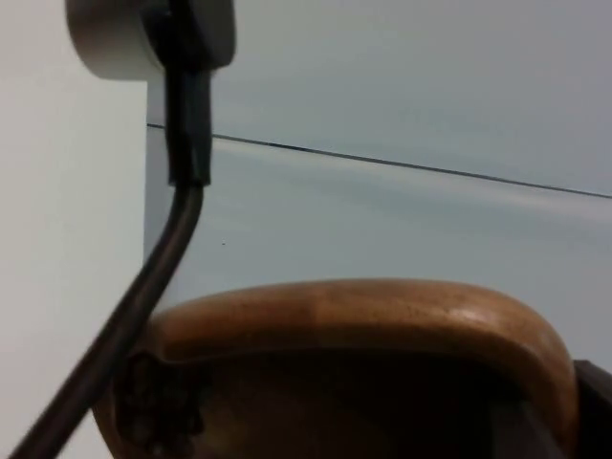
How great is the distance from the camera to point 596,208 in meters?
0.483

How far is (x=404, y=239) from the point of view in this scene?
536 millimetres

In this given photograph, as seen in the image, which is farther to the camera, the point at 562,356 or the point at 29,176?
the point at 29,176

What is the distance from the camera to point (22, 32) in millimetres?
416

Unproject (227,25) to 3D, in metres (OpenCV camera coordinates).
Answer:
(-0.015, -0.043, 0.113)

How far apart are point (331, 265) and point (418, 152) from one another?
137 millimetres

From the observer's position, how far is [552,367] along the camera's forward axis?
9.6 centimetres

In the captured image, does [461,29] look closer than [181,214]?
No

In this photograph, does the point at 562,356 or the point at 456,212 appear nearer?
the point at 562,356

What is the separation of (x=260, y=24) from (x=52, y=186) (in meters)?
0.232

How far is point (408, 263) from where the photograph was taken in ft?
1.773

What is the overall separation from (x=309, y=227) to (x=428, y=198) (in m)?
0.119

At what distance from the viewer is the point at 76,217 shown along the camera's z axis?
1.682 feet

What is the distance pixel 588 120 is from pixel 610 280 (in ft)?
0.440

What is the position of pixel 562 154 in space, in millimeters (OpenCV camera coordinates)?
(209, -74, 477)

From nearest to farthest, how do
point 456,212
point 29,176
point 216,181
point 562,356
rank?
point 562,356 < point 29,176 < point 456,212 < point 216,181

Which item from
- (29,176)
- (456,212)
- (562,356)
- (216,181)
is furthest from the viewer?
(216,181)

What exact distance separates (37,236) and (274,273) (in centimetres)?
22.4

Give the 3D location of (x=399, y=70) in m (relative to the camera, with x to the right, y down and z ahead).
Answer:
(0.081, -0.150, 0.499)

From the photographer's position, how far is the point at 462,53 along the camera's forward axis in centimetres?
48.0

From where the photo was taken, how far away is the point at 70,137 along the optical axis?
48.6 centimetres

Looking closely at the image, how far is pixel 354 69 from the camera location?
51.2 centimetres

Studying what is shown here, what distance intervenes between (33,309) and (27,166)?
0.120 metres
